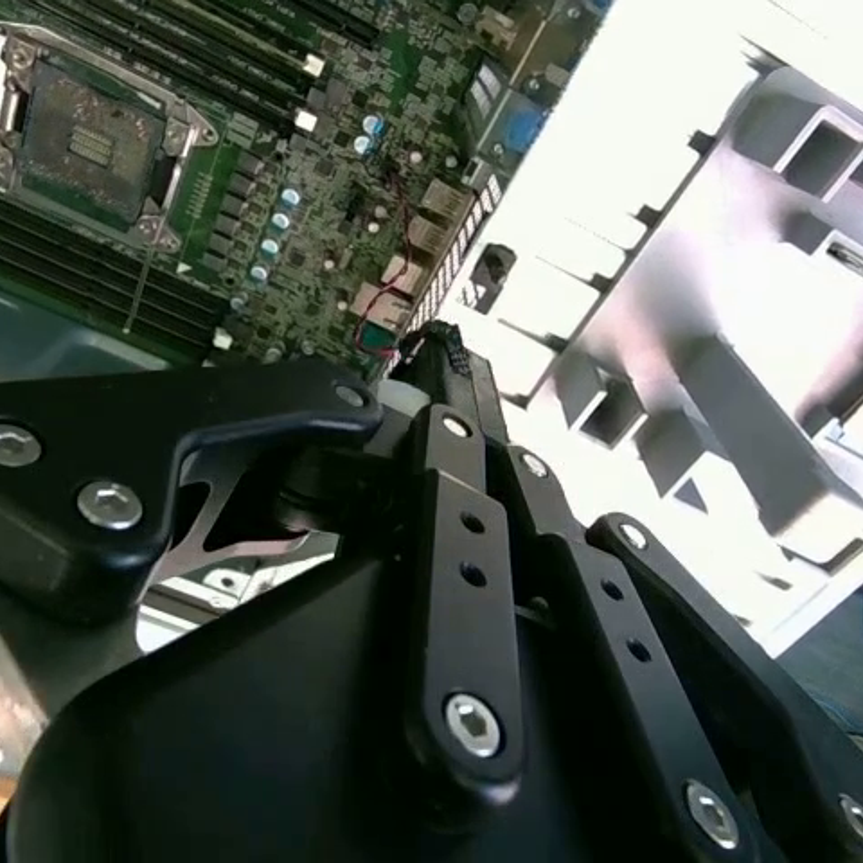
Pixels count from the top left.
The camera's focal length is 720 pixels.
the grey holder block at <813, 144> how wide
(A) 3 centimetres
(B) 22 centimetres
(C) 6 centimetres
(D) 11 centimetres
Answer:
C
